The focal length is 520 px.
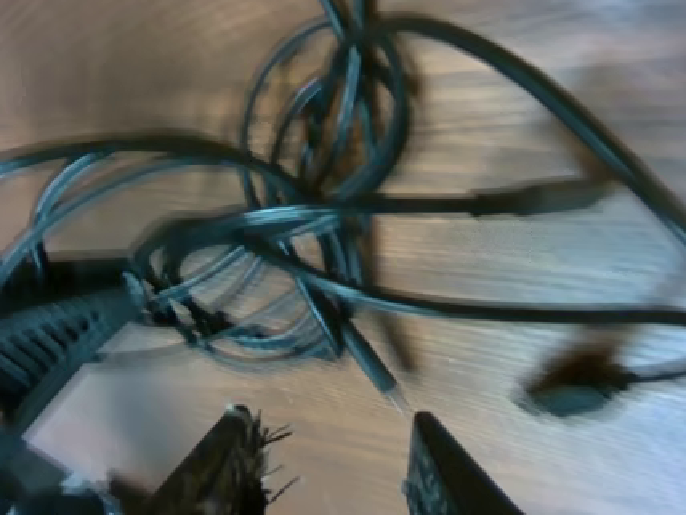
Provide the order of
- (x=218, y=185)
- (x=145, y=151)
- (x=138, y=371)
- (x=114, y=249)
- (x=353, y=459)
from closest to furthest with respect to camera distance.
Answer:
(x=218, y=185), (x=145, y=151), (x=353, y=459), (x=114, y=249), (x=138, y=371)

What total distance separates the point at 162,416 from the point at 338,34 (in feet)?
1.087

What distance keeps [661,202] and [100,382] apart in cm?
43.8

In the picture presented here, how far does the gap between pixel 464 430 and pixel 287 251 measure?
0.340ft

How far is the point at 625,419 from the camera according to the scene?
17.0 centimetres

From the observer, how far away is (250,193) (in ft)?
0.709

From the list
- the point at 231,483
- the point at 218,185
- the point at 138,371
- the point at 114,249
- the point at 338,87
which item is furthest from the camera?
the point at 138,371

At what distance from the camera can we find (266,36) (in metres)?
0.177

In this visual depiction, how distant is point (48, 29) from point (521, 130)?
8.98 inches

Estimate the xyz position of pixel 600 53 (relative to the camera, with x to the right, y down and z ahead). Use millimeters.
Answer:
(63, -49, 125)

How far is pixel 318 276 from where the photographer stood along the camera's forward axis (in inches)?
7.90

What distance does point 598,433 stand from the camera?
0.586 ft

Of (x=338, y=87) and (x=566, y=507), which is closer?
(x=338, y=87)

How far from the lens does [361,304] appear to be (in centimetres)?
21.2

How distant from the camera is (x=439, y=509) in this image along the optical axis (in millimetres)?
74

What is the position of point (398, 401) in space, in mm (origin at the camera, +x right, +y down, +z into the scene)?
(24, 63, 230)

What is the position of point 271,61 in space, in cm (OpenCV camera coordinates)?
(-2.5, -6.8, 18.0)

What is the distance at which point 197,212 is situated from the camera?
245mm

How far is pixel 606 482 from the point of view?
0.187m

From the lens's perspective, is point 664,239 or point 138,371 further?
point 138,371

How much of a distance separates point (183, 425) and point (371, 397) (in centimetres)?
20.0

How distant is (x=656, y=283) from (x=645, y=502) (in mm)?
89
